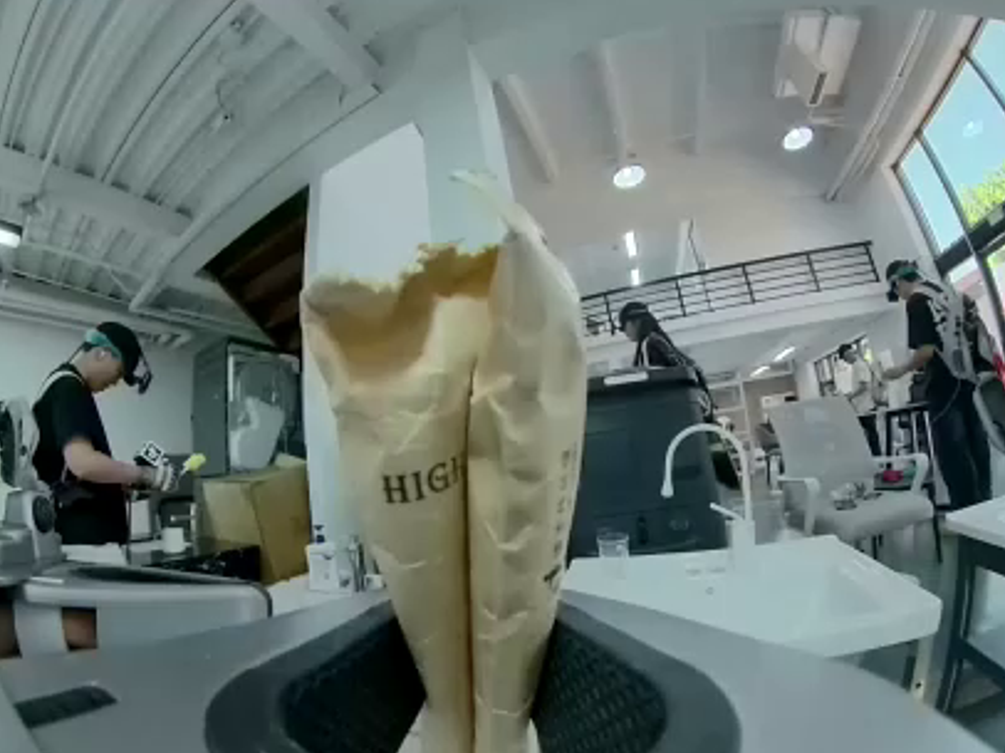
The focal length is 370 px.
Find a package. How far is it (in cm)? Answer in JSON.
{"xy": [261, 509], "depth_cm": 138.4}
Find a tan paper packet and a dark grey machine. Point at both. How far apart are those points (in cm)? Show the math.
Tan paper packet: pixel (530, 372), depth: about 6.3 cm
Dark grey machine: pixel (634, 407), depth: about 110.1 cm
Offset across the image: about 49.1 cm
Depth offset = 110.1 - 6.3 = 103.8 cm
Distance = sqrt(offset across the image^2 + depth offset^2) = sqrt(49.1^2 + 103.8^2) = 114.8 cm
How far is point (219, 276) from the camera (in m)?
2.546
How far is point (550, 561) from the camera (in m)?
0.068
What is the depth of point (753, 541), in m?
0.740
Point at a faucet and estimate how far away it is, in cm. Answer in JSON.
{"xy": [741, 526], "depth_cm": 75.6}
